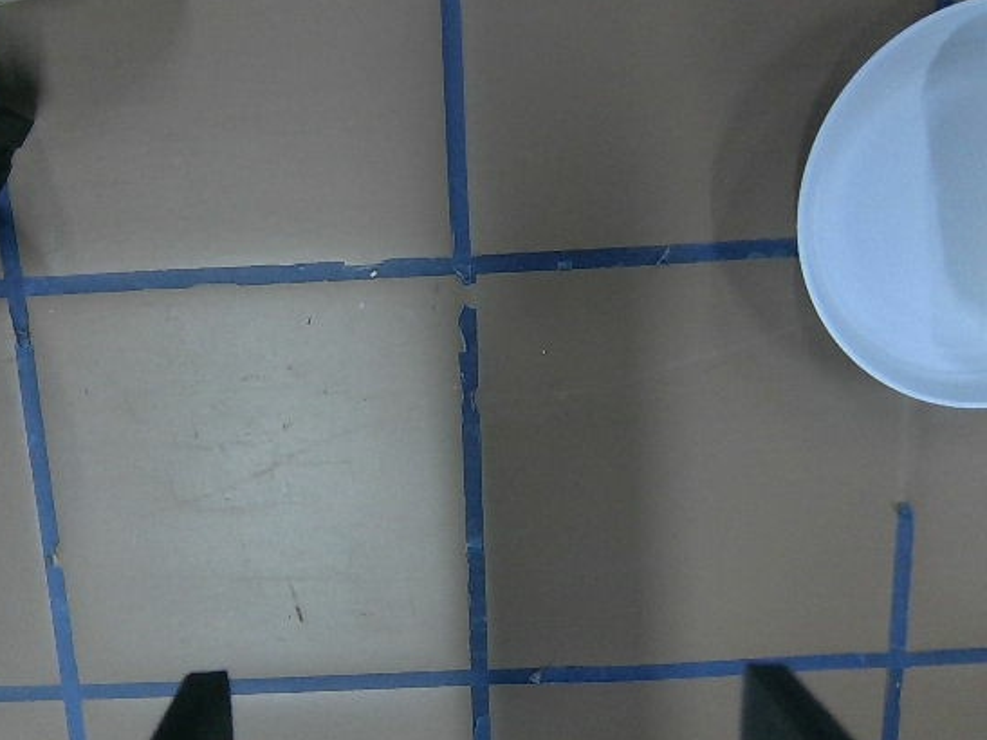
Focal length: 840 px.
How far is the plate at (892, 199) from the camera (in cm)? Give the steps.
Real span ≈ 16.9 cm
Edges: (892, 40), (892, 387)
Apparent span = 387 - 40 = 347 px
Distance = focal length · real span / apparent span = 840 · 16.9 / 347 = 40.9 cm
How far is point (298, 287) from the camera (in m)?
0.447
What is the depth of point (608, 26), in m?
0.418
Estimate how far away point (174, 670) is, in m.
0.494
